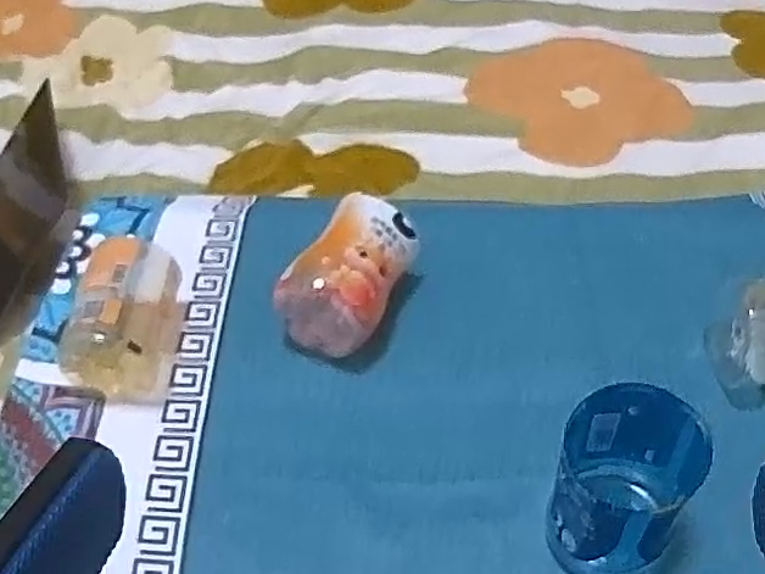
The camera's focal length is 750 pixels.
[request] Sweeping your eyes left to right across the picture, which one do you see second, the pale bottle @ [117, 317] or the orange bottle @ [349, 274]?
[reply] the orange bottle
[request] Trading the positions of the pale bottle @ [117, 317] and the orange bottle @ [349, 274], which of them, the pale bottle @ [117, 317] or the orange bottle @ [349, 274], moves to the left?
[reply] the orange bottle
